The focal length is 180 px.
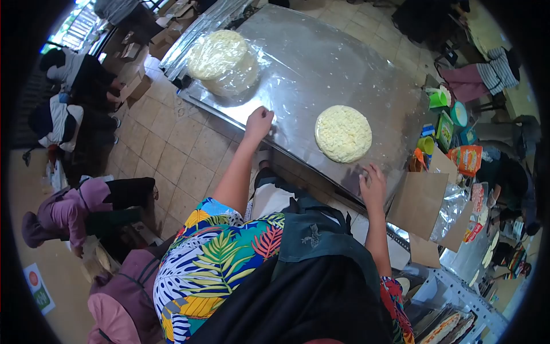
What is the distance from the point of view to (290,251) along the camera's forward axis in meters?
0.222

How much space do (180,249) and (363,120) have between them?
0.616m

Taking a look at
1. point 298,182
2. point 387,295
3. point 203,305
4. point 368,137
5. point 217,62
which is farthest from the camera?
point 298,182

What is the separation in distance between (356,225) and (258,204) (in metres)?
1.093

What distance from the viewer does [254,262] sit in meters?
0.191

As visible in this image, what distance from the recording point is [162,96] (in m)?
1.321

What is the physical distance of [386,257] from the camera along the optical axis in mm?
361

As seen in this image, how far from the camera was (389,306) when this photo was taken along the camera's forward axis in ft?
0.578

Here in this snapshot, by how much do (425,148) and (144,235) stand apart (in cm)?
212.0

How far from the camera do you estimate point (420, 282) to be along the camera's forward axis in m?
0.535

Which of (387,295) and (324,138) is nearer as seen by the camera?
(387,295)

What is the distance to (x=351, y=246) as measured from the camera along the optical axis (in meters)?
0.267

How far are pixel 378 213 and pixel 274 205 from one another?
12.29 inches

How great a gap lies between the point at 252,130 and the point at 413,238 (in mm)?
627

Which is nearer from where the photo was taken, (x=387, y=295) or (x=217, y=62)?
(x=387, y=295)

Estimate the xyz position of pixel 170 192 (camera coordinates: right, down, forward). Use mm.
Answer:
(-982, 102, 1380)

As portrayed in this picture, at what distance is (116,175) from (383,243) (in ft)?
7.753

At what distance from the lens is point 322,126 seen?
543 millimetres

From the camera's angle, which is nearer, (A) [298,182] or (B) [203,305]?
(B) [203,305]

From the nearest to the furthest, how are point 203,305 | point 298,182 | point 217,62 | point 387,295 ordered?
point 203,305
point 387,295
point 217,62
point 298,182

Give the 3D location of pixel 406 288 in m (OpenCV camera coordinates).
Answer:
(0.584, 0.489, 0.524)

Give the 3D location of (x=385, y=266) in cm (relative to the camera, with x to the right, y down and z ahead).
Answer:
(26.9, 21.5, 34.3)

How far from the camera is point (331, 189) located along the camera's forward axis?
1.344 metres
